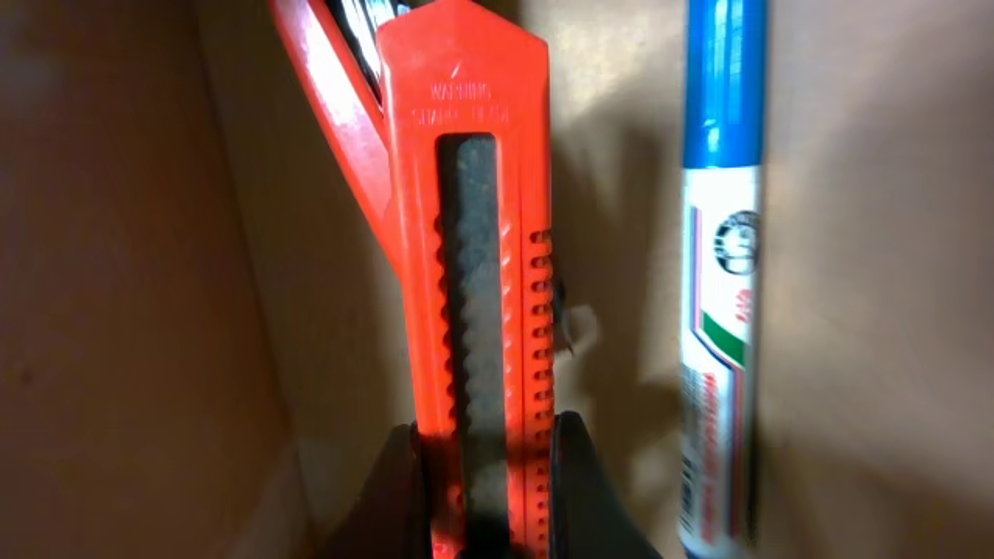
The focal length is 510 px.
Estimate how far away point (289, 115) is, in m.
0.125
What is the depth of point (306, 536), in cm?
16.2
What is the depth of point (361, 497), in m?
0.065
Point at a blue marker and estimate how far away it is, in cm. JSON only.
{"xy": [726, 25], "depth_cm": 9.4}
